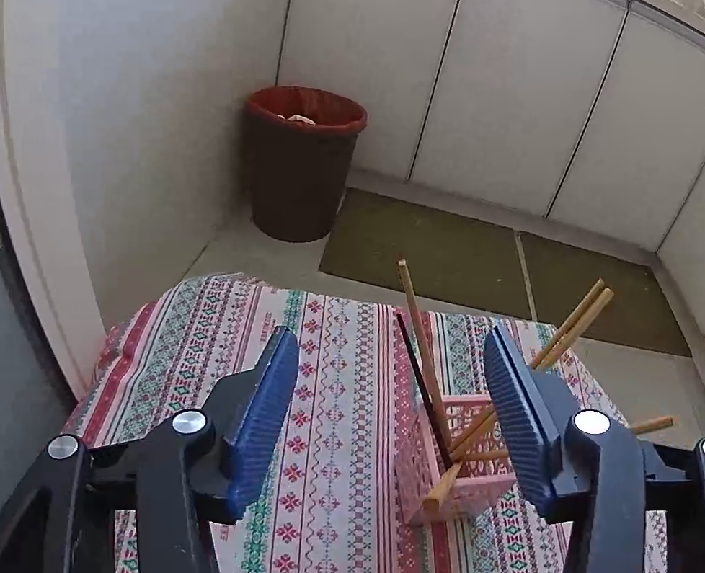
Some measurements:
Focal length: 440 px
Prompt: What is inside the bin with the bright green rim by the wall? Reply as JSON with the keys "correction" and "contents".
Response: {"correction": "The bin's rim is red, not green.", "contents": "something whitish, not clear what"}

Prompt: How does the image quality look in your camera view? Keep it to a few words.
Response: Slightly soft, but clear enough.

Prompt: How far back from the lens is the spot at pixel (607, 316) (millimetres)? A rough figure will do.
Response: 1021

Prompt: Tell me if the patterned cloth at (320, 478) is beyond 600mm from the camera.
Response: No.

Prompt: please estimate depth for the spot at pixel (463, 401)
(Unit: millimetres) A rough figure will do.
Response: 335

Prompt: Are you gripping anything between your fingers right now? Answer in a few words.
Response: No, the fingers are open and empty.

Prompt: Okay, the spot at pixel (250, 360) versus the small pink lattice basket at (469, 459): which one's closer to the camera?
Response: small pink lattice basket at (469, 459)

